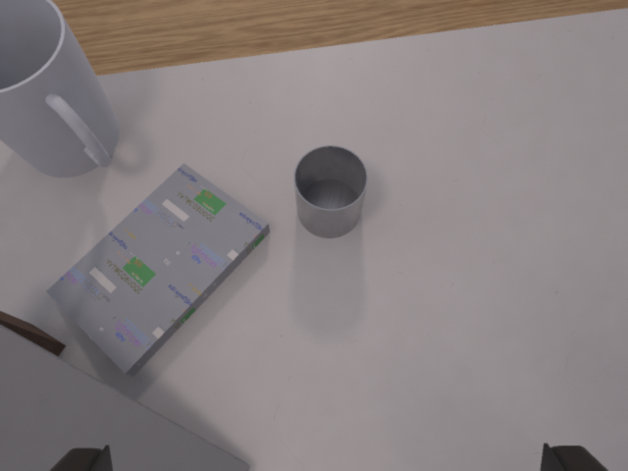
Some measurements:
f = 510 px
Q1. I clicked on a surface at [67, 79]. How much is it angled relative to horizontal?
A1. 89°

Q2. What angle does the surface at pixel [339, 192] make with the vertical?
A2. 90°

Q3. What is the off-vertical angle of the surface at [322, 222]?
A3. 1°

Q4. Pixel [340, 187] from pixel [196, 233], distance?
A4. 5.1 inches

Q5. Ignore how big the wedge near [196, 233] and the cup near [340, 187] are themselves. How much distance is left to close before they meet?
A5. 1.1 inches

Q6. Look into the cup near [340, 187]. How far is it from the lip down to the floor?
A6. 2.1 inches

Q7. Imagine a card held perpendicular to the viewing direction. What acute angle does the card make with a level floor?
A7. 22°

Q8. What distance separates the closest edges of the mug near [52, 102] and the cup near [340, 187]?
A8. 5.9 inches

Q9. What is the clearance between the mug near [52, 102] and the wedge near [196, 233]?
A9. 1.6 inches

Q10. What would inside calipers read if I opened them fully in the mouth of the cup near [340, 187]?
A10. 2.2 inches

